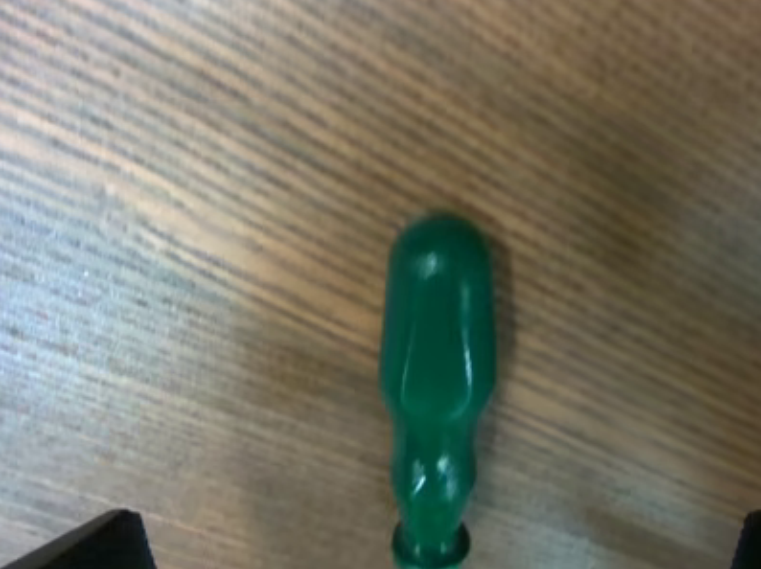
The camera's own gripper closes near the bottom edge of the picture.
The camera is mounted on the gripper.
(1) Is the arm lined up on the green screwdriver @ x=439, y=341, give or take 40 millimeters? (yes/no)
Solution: yes
